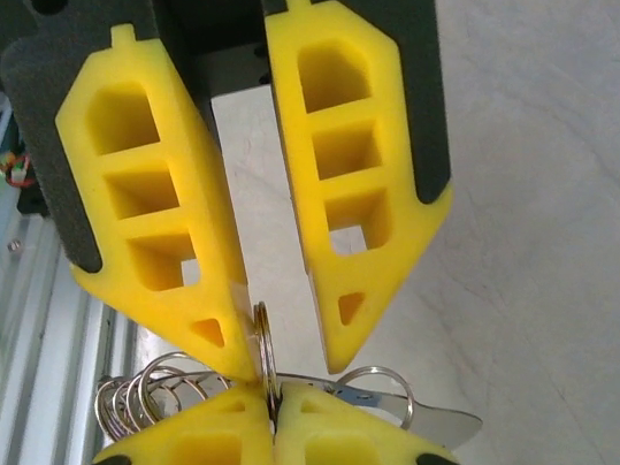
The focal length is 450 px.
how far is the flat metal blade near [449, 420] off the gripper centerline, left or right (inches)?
right by 4.0
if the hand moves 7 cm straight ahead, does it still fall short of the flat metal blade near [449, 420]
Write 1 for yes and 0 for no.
1
